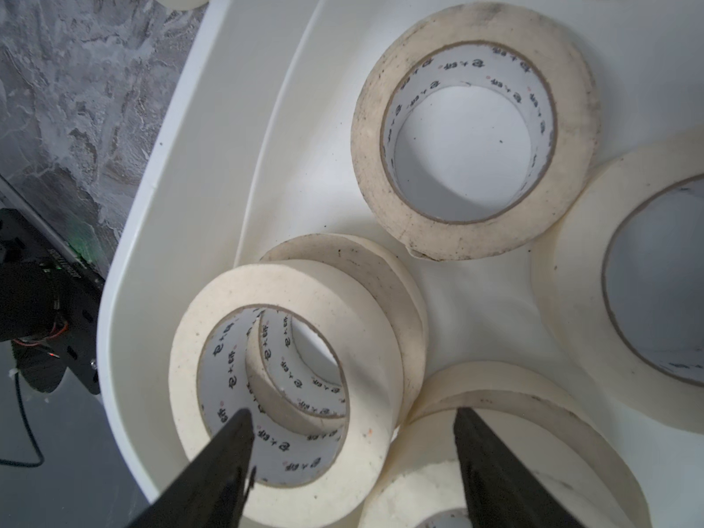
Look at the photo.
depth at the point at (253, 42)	13.9 cm
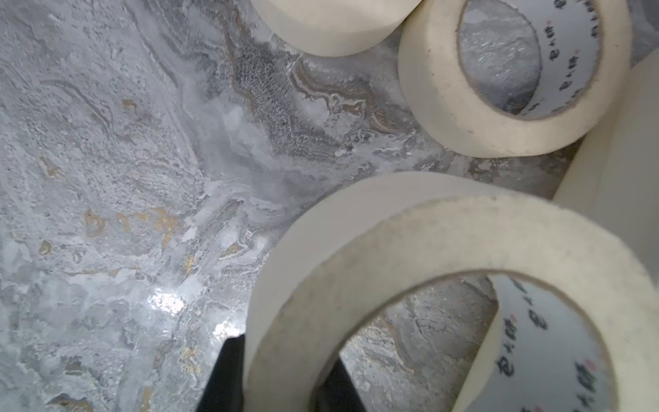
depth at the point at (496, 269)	7.9 cm
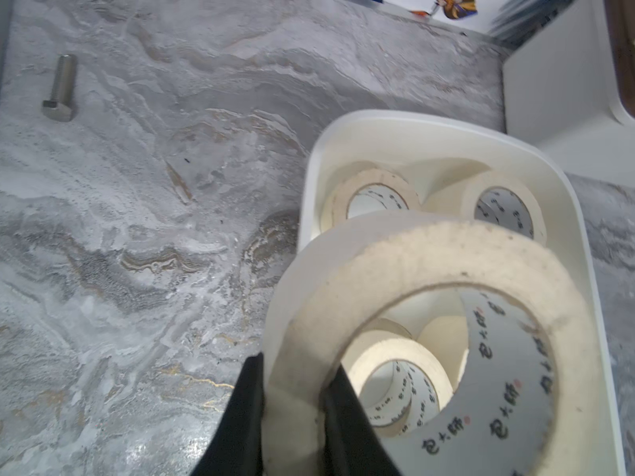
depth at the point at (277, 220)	30.2 cm
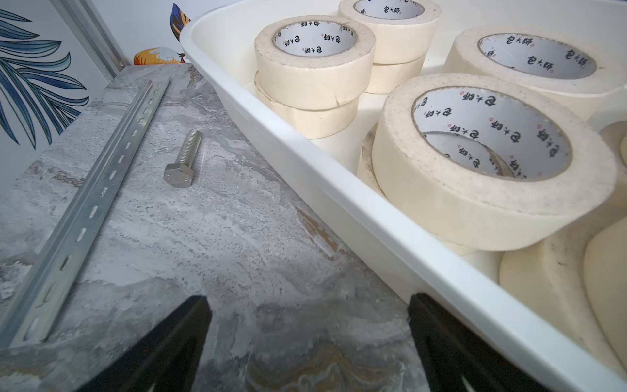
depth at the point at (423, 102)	14.0 cm
